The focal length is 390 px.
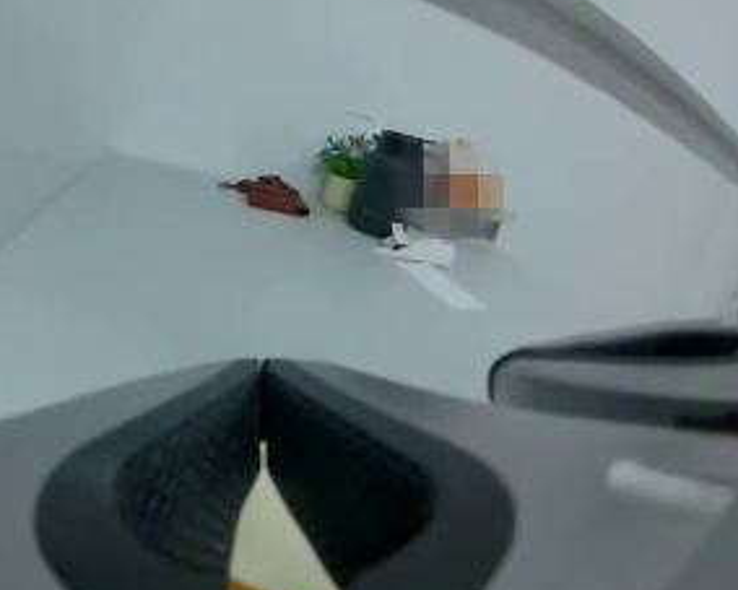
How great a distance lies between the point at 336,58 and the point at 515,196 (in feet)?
2.39

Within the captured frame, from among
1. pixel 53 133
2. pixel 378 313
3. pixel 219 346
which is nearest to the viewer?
pixel 219 346

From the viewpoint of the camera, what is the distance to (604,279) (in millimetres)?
1715

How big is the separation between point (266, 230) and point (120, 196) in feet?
0.81

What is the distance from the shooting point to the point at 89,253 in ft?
1.16

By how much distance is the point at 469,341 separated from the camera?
0.53m

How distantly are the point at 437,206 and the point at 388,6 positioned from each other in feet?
1.63

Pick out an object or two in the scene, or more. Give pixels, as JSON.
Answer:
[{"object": "bread", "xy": [279, 578]}]

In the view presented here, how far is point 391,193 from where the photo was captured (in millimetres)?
758

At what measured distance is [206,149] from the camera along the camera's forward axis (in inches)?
30.61

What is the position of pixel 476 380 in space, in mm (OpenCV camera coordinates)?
(116, 93, 453)

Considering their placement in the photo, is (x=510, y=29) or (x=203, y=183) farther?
(x=510, y=29)

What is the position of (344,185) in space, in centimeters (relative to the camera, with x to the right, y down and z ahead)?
(-4.8, -23.6, 85.1)

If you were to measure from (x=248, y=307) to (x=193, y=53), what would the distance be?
2.026 feet

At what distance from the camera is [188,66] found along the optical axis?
665mm

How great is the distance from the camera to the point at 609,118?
1.29 meters

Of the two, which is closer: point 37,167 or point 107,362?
point 107,362

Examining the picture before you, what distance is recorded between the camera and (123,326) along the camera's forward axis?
296 mm
